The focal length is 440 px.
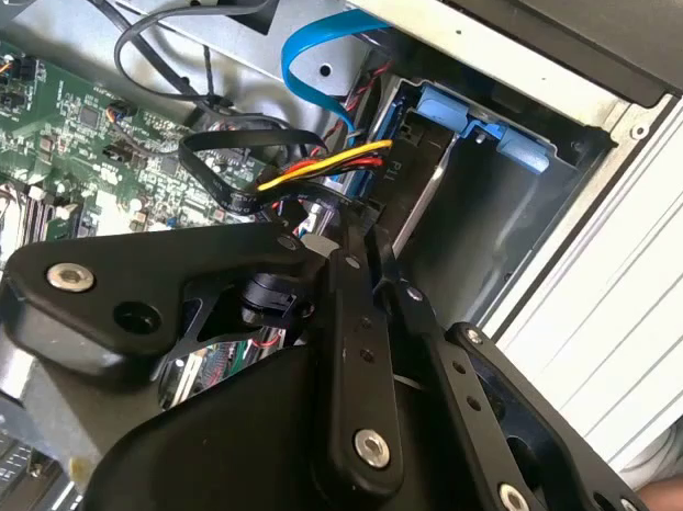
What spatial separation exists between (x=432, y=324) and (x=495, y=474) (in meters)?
0.04

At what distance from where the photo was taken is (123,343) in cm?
6.5

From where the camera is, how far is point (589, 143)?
13.9 centimetres

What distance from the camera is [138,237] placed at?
0.283 ft

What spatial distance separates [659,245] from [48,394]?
381 mm

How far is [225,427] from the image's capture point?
0.213 ft

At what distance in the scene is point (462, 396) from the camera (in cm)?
8.1

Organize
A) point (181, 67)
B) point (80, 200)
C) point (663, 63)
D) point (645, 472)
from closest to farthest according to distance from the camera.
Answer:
point (663, 63) < point (181, 67) < point (80, 200) < point (645, 472)

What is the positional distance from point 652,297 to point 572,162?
261 mm

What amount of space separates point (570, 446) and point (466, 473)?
1.27 inches

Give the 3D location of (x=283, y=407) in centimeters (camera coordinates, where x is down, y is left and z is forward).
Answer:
(2.6, 1.0, 7.3)

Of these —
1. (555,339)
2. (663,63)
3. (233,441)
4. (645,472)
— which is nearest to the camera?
(233,441)

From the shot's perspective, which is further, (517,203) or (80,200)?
(80,200)

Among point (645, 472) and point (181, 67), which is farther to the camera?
point (645, 472)

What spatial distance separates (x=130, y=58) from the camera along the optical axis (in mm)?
280

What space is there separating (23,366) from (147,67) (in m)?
0.27

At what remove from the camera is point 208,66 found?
27.2cm

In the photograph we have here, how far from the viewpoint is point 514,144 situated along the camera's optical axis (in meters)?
0.14

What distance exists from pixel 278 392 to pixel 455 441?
0.101 ft

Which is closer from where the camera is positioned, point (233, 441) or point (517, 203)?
point (233, 441)

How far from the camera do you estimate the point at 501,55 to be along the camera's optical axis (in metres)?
0.12

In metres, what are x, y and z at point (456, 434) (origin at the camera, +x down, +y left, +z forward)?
(0.030, -0.019, 0.073)

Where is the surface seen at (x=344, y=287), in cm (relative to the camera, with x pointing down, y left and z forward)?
(0.8, -0.1, 10.2)
